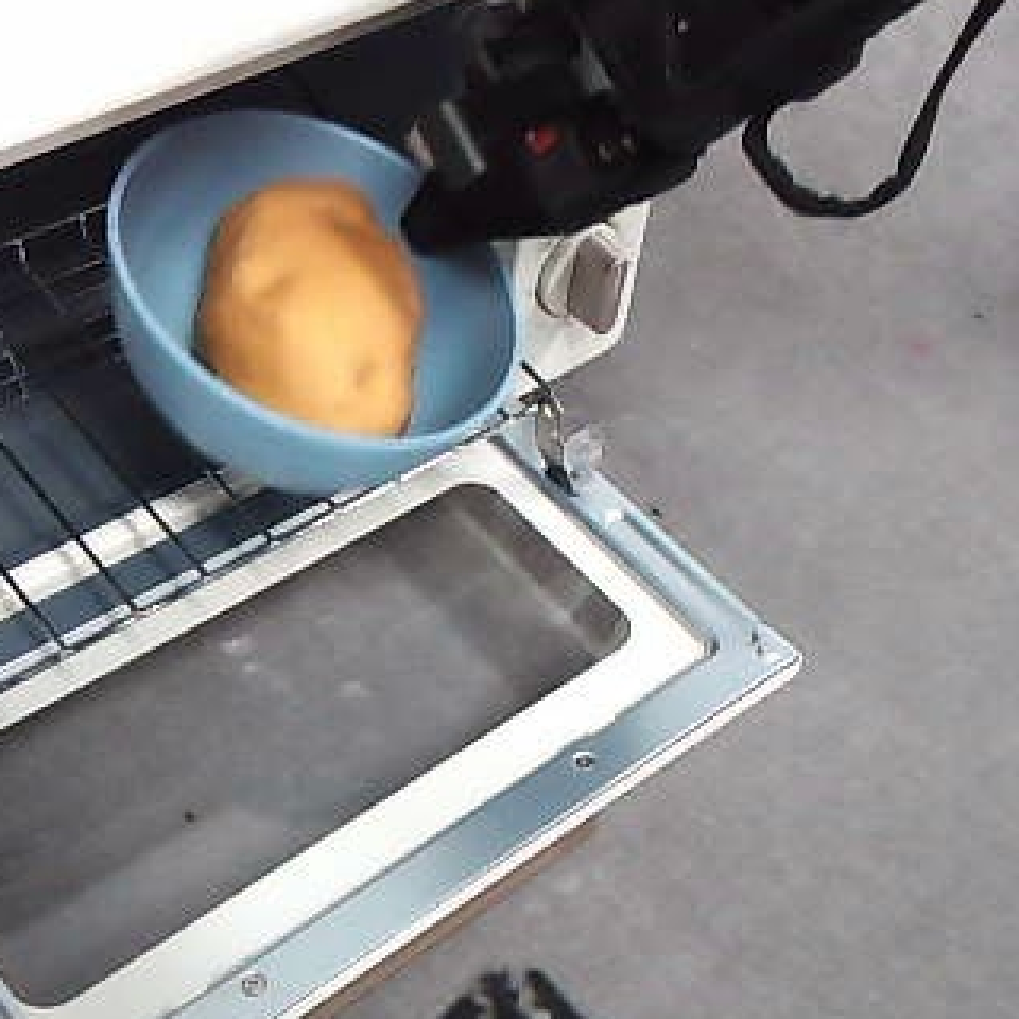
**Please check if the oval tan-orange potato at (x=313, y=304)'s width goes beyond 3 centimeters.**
yes

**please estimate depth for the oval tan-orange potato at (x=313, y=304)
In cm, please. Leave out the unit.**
40.9

